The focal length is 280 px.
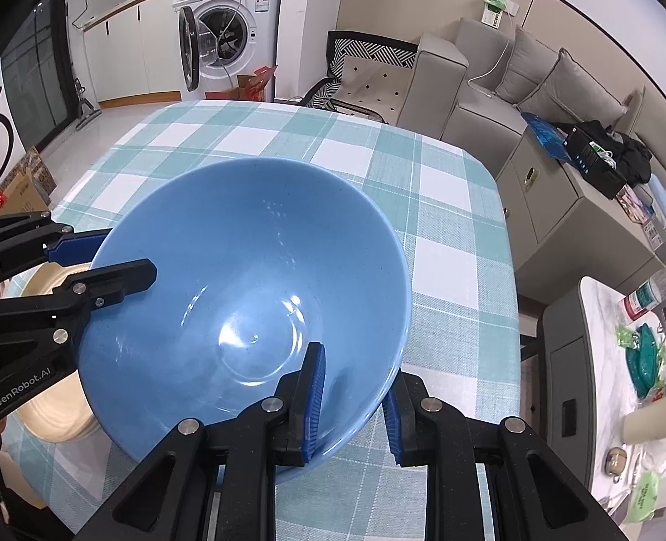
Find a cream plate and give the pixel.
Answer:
(55, 406)

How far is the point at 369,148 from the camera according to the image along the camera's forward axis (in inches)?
15.07

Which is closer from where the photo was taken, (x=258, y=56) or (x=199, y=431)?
(x=199, y=431)

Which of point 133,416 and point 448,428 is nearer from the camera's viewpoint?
point 448,428

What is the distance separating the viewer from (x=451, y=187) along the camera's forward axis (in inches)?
14.03

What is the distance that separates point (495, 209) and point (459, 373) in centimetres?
25.4

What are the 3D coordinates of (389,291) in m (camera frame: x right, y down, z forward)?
(0.024, 0.009, 0.117)

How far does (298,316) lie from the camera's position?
171 mm

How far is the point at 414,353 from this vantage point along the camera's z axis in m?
0.223

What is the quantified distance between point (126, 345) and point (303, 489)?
15.5cm

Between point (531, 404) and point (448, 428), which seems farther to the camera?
point (531, 404)

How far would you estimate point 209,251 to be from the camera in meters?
0.169

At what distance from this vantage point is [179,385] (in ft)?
0.450

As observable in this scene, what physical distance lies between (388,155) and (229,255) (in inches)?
11.78

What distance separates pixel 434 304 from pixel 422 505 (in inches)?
7.26

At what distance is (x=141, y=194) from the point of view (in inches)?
11.73

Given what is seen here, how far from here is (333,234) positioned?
152 mm

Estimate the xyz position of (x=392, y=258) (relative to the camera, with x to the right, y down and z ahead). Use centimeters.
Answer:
(2.6, -0.5, 11.7)
